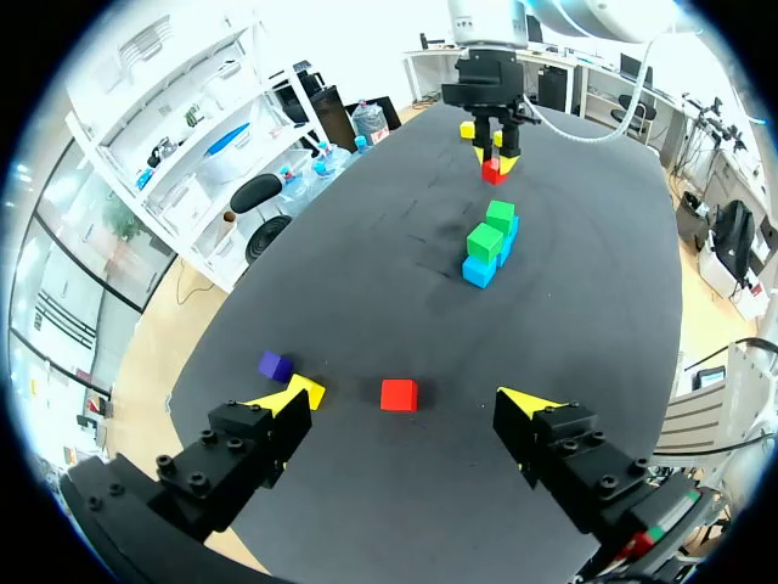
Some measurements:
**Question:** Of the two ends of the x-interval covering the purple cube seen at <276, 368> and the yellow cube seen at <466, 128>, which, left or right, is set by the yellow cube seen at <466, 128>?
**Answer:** right

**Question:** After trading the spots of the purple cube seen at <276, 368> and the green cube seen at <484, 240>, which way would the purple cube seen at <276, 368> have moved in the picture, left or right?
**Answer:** right

